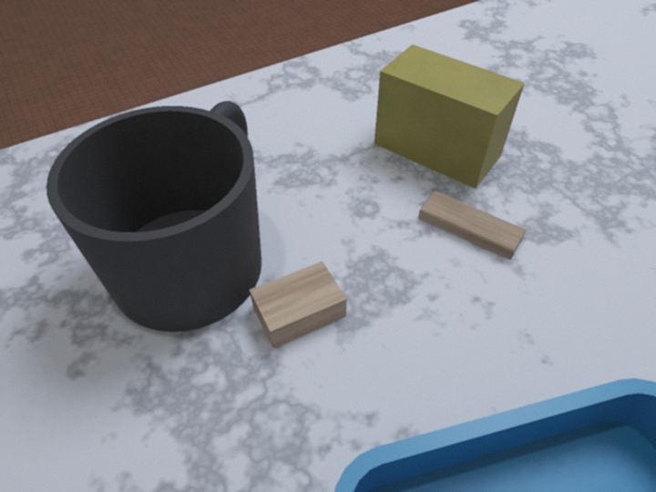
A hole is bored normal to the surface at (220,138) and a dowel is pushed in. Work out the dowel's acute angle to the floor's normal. 88 deg
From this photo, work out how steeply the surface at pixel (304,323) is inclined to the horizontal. 90 deg
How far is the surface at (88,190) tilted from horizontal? 87 deg
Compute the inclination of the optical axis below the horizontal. 50 deg
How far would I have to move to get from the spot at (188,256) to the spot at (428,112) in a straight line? 6.6 in
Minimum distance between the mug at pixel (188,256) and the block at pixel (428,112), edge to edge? 3.3 in
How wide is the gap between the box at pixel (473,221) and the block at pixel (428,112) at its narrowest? 0.9 in
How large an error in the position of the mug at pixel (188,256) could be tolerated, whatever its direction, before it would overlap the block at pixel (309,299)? 0.2 in
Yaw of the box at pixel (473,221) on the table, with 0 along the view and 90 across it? 56 deg
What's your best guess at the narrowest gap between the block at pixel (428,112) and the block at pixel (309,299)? 4.3 in
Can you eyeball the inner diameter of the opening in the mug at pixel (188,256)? 3.1 in
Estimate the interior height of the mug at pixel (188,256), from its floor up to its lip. 2.6 in
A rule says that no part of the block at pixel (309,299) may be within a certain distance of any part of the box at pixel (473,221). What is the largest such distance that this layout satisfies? 2.7 in
